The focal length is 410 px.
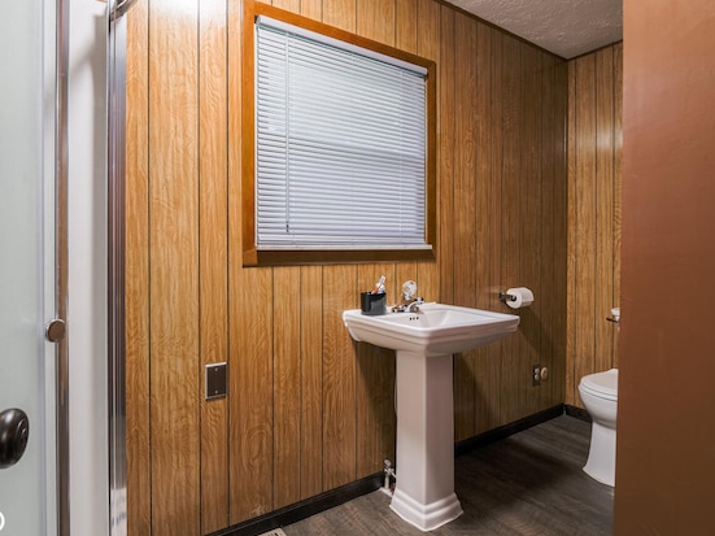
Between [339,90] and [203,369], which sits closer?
[203,369]

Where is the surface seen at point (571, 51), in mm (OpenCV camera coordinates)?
(1525, -1555, 2931)

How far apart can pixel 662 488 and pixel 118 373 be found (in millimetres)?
1421

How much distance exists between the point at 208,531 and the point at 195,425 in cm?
43

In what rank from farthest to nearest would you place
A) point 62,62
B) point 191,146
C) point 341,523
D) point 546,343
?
point 546,343 → point 341,523 → point 191,146 → point 62,62

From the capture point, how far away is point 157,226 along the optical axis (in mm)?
1466

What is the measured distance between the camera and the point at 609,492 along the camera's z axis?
2134 mm

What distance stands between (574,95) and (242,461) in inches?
128

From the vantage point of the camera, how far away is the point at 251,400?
5.62 feet

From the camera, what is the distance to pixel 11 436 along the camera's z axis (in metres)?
0.51

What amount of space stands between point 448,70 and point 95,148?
190cm

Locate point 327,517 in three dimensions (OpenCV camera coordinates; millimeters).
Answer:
(-139, 1120, 1871)

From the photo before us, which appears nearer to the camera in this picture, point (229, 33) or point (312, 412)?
point (229, 33)

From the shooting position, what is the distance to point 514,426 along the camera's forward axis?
281cm

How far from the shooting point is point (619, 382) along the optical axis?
0.89 m

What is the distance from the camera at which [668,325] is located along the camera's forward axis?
80 cm

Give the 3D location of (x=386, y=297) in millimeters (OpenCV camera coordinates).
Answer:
(138, 146, 2048)

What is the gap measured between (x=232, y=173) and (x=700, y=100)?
1429 millimetres

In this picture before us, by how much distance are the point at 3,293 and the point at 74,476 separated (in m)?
0.83

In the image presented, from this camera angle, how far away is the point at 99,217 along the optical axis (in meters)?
1.19

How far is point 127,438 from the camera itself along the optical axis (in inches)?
56.7

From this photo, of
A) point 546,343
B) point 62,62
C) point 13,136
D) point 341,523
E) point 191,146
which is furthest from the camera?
point 546,343

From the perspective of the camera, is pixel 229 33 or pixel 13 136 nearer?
pixel 13 136
